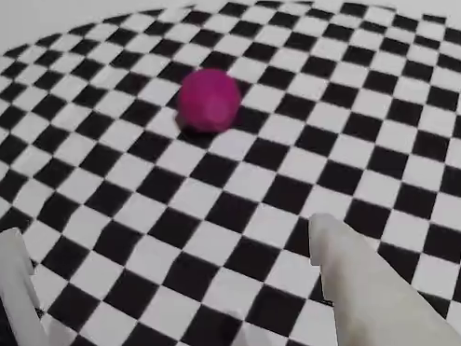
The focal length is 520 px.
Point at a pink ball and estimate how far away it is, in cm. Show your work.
Location: (210, 96)
Edge pixels: (209, 69), (209, 131)
Size in the image = 131 − 69 = 62 px
Real size ≈ 3.3 cm
Depth = focal length × real size / size in the image = 520 × 3.3 / 62 = 27.7 cm
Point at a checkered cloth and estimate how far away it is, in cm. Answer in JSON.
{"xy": [382, 119], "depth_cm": 28.3}
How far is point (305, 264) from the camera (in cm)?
22.0
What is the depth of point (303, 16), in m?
0.359
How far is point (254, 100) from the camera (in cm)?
29.8
